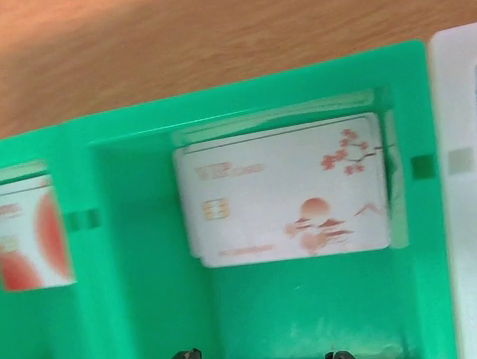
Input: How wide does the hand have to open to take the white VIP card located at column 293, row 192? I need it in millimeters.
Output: 57
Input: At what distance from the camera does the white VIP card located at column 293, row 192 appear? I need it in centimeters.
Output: 17.3
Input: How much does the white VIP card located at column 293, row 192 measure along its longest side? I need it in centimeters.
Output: 9.1
